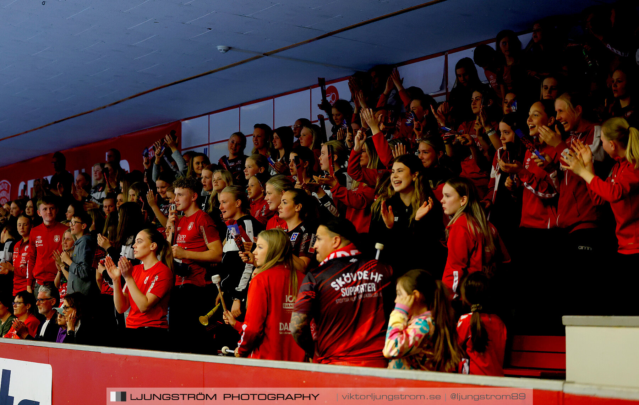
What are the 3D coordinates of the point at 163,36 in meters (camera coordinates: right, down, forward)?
(-1.78, -1.90, 7.00)

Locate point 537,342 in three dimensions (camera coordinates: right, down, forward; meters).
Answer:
(1.64, 1.05, 4.60)

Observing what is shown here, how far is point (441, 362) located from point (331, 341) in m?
0.64

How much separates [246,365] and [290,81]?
20.5ft

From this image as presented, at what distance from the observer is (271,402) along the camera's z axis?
331 cm

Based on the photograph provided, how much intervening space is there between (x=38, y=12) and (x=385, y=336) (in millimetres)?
4979

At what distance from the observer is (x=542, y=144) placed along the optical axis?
532 cm

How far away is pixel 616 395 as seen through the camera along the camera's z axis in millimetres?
2156

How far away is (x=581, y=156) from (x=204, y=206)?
443 centimetres

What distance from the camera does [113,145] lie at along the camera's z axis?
13.2 meters

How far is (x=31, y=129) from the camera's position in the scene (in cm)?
1204

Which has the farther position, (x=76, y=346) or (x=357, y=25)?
(x=357, y=25)

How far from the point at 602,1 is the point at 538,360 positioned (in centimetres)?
367

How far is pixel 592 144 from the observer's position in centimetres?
479

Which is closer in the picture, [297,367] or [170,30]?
[297,367]

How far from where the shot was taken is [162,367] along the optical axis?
12.9 feet

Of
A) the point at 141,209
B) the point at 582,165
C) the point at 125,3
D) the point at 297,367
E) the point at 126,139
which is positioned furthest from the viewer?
the point at 126,139

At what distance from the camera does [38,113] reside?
10.7 metres

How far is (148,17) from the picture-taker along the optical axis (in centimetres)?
637

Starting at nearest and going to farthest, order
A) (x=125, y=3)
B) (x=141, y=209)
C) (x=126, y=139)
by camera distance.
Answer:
(x=125, y=3) < (x=141, y=209) < (x=126, y=139)

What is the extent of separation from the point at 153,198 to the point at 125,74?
194 cm

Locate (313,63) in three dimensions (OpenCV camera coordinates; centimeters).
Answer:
(-8, -185, 809)

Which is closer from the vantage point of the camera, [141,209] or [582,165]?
[582,165]
